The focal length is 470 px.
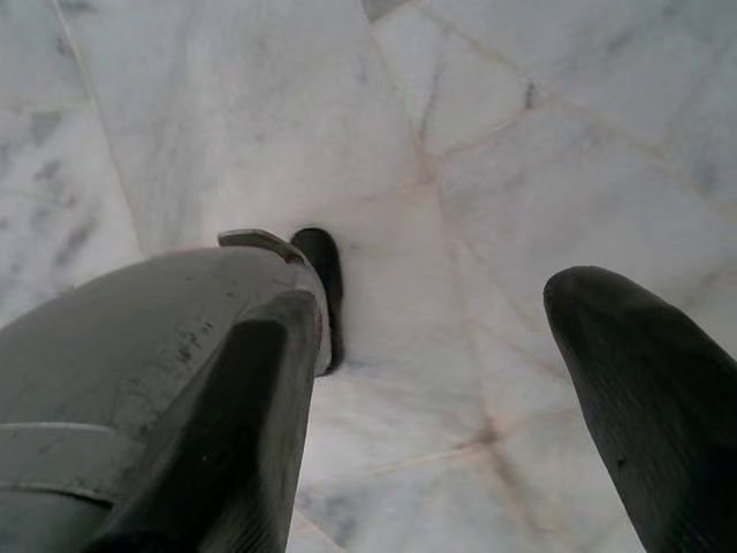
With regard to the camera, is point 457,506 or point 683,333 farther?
point 457,506

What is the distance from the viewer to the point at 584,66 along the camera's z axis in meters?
0.576

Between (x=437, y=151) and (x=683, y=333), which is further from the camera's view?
(x=437, y=151)

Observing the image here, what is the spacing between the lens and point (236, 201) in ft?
2.021

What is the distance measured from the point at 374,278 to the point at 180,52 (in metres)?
0.385

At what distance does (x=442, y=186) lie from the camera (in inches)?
23.55

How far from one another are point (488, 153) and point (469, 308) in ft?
0.660

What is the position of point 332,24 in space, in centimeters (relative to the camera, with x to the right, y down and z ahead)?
(-4.5, -30.8, 58.1)

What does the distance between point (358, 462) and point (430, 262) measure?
0.297 meters

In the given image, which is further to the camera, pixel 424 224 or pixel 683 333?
pixel 424 224

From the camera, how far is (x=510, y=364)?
622mm

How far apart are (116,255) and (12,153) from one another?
7.50 inches

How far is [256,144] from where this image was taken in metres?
0.606

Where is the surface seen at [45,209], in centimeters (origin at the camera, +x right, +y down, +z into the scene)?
(-43.9, -8.3, 62.8)

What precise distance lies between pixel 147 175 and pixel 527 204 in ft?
1.647

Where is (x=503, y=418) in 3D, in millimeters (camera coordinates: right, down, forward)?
(186, 204, 633)

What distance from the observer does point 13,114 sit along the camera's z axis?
613 millimetres

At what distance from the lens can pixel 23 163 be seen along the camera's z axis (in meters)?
0.621

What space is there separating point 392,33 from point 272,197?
0.256m

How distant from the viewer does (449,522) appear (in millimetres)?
655

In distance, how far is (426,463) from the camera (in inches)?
25.35
